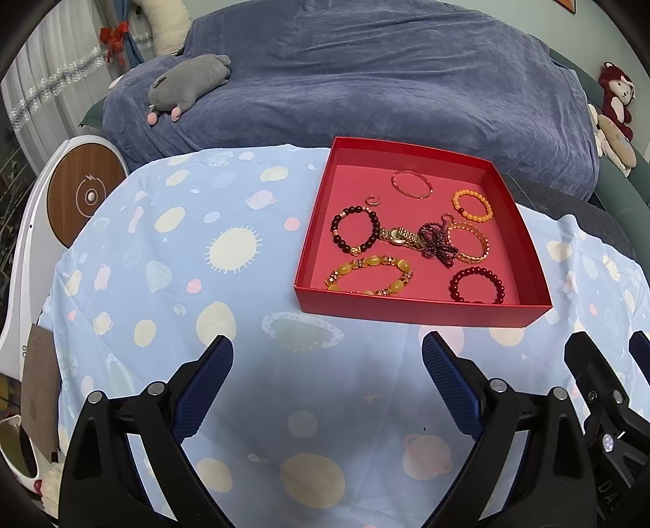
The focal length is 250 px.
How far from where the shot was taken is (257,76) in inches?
35.99

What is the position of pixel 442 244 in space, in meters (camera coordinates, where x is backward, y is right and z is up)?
(-0.251, 0.127, 0.021)

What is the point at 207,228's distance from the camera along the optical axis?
0.297m

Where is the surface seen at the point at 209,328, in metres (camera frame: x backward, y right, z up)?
(-0.219, -0.112, -0.063)

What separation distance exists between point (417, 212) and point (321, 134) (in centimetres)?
57.2

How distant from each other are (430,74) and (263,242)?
1.035 metres

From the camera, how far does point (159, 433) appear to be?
0.041 meters

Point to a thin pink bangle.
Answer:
(411, 184)

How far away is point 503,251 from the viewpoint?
0.254m

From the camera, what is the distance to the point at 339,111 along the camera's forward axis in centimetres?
68.0

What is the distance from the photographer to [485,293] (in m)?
0.225

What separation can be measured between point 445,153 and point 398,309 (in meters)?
0.251

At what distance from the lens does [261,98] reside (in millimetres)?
717

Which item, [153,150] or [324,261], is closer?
[324,261]

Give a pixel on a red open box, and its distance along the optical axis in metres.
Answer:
(410,313), 0.194 metres

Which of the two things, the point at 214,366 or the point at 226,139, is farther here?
the point at 226,139

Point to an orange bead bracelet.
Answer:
(472, 206)

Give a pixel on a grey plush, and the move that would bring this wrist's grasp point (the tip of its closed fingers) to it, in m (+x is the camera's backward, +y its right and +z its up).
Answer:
(189,81), offset (-0.570, -0.552, 0.774)

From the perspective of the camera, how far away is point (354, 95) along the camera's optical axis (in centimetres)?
68.0

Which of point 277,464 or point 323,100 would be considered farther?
point 323,100

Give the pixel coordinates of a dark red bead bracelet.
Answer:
(477, 284)

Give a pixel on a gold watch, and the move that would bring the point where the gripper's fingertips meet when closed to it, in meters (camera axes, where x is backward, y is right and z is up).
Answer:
(400, 236), offset (-0.130, 0.081, 0.064)

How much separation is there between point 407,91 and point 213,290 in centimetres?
87.1
